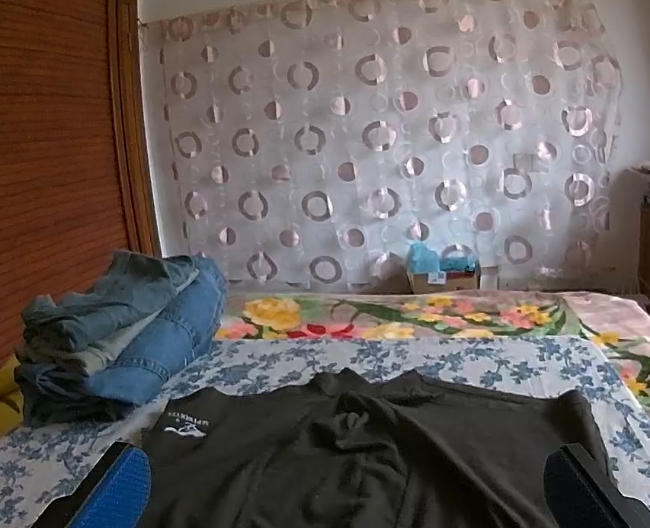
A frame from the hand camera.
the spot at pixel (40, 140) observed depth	42.6 inches.
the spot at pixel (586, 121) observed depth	73.2 inches.
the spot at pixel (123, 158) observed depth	55.6 inches.
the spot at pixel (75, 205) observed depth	48.0 inches.
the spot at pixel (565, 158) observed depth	75.3 inches.
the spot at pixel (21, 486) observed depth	11.0 inches.
